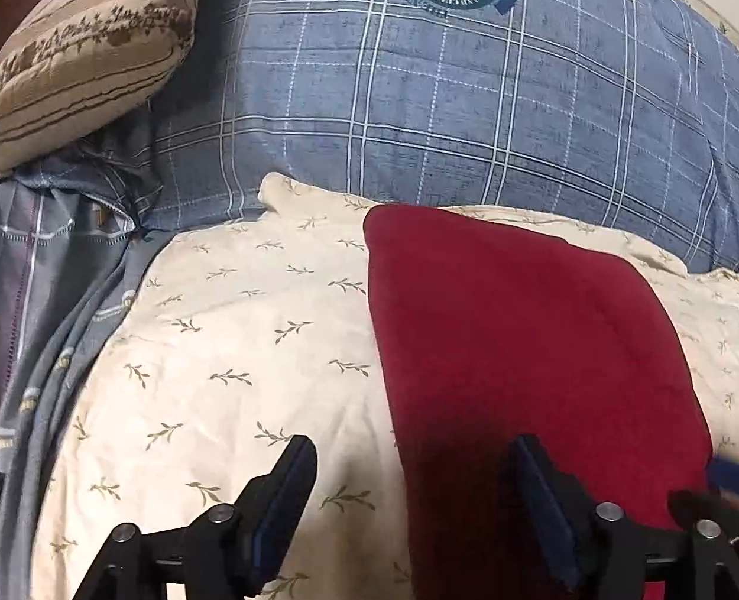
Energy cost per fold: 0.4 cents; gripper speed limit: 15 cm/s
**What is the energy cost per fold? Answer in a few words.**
0.4 cents

**Depth of point (237, 55) from the viewer, in inches?**
Somewhere near 13.6 in.

**does point (168, 496) sit closer to the lens than point (289, 210) does
Write 1 for yes and 0 for no.**
1

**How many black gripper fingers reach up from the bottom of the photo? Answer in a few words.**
Two fingers

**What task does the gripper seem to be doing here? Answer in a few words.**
Handling or folding cloth

**which of point (331, 574) and the cream leaf-print cloth at (232, 356) does the camera see from farther away**
The cream leaf-print cloth at (232, 356), it's more distant.

**In three-dimensional space, how far apart are the cream leaf-print cloth at (232, 356) and point (331, 574), in inches?**
5.7 in

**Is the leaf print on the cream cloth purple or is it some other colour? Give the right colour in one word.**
Green

